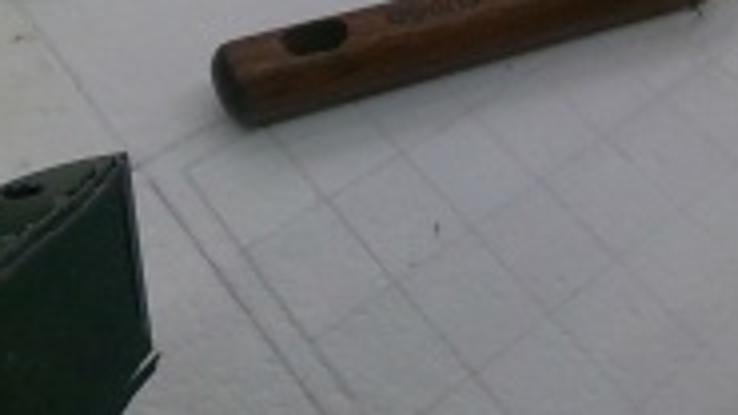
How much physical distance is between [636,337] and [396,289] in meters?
0.05

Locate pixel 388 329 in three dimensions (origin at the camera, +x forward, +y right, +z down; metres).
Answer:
(0.167, 0.004, 0.023)

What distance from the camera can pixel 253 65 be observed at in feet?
0.59

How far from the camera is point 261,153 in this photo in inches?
7.43

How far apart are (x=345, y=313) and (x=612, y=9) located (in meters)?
0.10

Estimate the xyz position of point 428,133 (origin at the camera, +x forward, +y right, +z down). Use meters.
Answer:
(0.192, 0.014, -0.017)

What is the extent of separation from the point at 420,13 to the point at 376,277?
0.06 metres

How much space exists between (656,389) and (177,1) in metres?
0.14

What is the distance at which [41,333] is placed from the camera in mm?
77

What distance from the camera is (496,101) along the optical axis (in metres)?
0.20

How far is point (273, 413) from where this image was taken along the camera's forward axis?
0.524 ft

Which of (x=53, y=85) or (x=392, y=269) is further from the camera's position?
(x=53, y=85)

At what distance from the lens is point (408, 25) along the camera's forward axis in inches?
7.42

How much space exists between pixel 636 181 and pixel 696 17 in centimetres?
5.6

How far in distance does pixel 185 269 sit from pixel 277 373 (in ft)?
0.09

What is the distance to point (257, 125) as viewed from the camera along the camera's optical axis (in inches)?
7.58

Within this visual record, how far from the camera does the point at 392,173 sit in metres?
0.19

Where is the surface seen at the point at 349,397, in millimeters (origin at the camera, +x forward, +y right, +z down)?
(161, -3, 34)

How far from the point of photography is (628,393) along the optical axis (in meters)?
0.16
